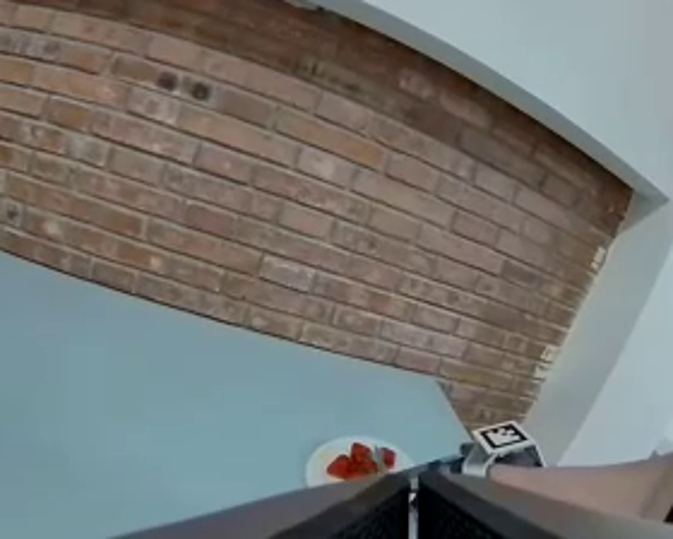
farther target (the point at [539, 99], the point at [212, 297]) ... The point at [212, 297].
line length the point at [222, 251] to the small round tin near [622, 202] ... Small round tin not found.
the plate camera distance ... 46.0 centimeters.
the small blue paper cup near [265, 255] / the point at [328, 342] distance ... No small blue paper cup in this image.
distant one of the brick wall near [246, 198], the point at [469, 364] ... The point at [469, 364].
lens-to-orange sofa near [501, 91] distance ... Not in view.
